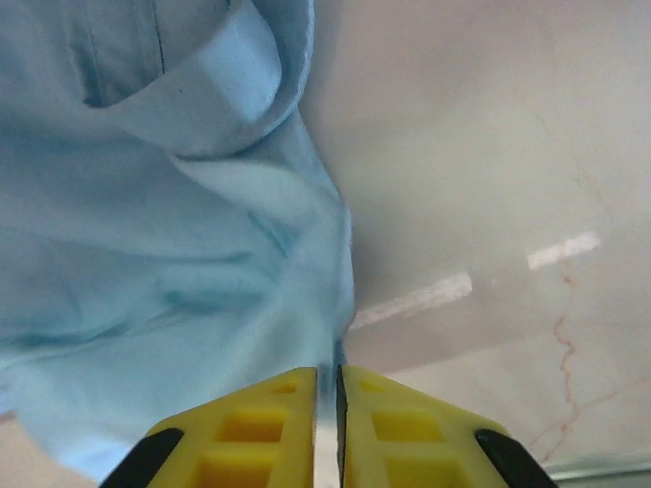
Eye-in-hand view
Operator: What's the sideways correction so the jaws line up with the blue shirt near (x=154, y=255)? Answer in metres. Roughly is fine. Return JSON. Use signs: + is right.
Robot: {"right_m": -0.10}
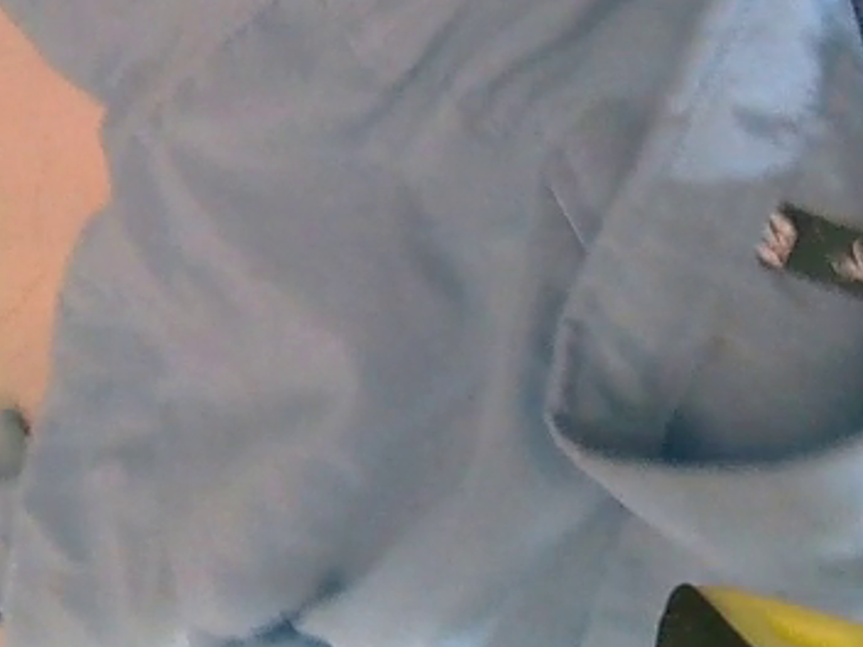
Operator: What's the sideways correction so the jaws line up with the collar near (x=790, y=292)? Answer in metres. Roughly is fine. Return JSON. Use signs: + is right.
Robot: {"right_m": 0.12}
